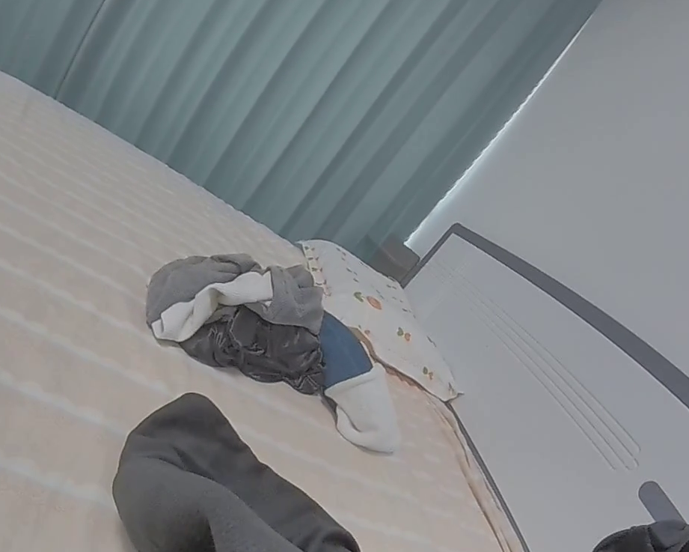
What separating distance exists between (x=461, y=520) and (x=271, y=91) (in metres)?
1.64

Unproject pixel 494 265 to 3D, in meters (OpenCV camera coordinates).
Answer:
(0.476, -0.043, 1.248)

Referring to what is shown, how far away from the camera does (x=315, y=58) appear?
1585 mm

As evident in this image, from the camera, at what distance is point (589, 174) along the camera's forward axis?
1.16 meters

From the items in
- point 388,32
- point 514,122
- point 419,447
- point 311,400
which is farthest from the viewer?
point 514,122

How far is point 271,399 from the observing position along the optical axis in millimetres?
508

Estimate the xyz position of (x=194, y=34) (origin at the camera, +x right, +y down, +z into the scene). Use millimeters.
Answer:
(-562, -1035, 1449)

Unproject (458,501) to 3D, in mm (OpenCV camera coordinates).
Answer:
(231, 406, 652)

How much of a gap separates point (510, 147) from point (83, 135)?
1605 millimetres

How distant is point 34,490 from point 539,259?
4.092 feet

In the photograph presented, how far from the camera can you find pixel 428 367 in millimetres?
1025

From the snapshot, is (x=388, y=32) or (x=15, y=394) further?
(x=388, y=32)

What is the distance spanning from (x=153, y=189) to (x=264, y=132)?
32.47 inches

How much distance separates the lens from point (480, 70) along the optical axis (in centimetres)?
172.4

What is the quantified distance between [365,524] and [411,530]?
0.332ft

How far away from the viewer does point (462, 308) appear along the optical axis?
4.063 ft

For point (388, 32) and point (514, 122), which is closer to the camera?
point (388, 32)

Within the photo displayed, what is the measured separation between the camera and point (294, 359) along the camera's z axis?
1.839 ft

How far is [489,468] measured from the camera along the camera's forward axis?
0.80 meters

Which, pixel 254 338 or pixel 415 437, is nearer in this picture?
pixel 254 338

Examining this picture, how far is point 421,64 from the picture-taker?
1672 millimetres

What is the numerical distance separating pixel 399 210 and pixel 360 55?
2.329 feet

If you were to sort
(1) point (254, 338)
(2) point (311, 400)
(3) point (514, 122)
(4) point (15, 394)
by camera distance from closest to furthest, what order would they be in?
(4) point (15, 394) < (1) point (254, 338) < (2) point (311, 400) < (3) point (514, 122)
